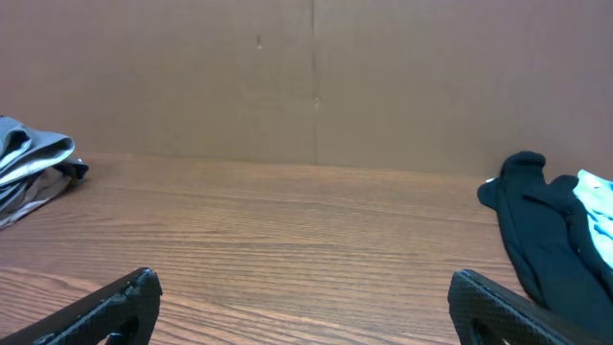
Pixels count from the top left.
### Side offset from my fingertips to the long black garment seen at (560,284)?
right 25.8 centimetres

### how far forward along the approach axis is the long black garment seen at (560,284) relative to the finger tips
around 16.6 centimetres

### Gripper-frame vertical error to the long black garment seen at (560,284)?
down 16.1 centimetres

